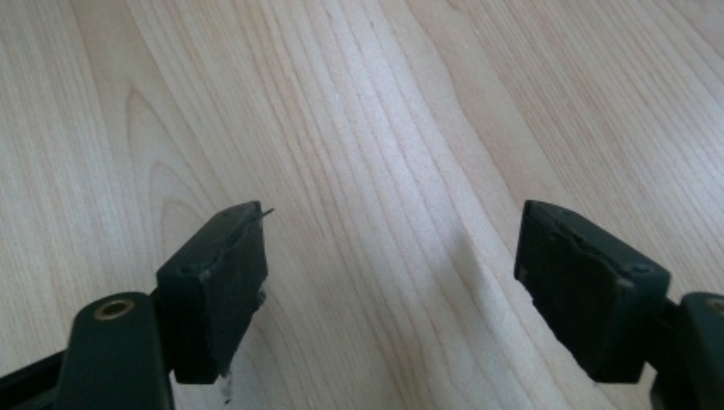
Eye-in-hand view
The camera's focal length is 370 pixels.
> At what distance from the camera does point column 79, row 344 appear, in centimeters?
It's 5.7cm away.
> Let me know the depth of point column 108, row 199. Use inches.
Maybe 5.1in.
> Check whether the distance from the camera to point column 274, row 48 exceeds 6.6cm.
yes
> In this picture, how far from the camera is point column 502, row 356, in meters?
It's roughly 0.124m from the lens.
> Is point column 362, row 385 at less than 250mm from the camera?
yes
